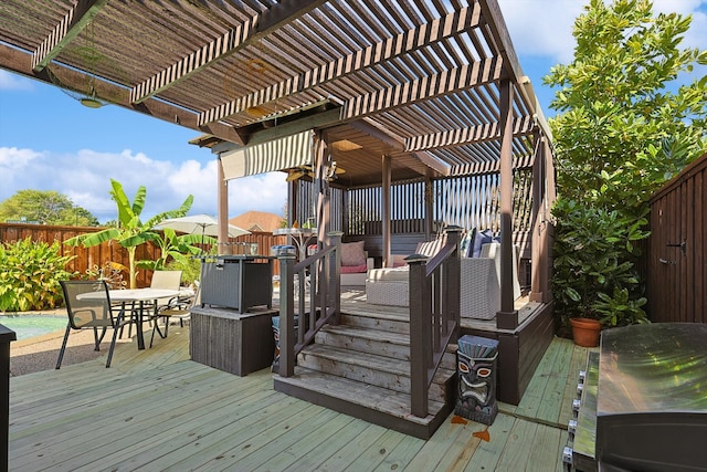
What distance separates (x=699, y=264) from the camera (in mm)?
2703

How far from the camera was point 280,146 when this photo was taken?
5074 mm

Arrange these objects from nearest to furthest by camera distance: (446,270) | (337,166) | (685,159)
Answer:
(446,270) < (685,159) < (337,166)

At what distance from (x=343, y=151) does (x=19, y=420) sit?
5021mm

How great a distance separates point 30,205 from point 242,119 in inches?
1219

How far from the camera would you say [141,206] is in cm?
915

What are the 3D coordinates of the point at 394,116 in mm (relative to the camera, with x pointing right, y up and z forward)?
(555, 1600, 4719)

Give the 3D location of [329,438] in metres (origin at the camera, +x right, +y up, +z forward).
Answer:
(-0.16, -1.40, 2.44)

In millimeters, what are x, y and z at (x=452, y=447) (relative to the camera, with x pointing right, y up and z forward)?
(653, -1394, 2326)

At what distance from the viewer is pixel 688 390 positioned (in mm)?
811

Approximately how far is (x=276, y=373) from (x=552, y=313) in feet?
13.7

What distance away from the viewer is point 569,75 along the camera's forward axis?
6.43 m

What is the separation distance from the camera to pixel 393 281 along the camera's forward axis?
4176 mm

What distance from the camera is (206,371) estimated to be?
376 cm

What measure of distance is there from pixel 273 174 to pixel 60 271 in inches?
213

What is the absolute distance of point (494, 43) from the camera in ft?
9.75

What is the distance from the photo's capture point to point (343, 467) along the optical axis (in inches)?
82.7

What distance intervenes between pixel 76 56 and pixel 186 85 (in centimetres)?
96

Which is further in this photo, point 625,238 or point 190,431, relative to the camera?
point 625,238

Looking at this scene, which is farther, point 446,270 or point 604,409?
point 446,270

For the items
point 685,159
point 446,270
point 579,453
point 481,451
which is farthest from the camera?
point 685,159

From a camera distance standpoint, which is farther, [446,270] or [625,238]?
[625,238]

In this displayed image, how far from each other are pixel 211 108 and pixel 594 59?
22.1ft
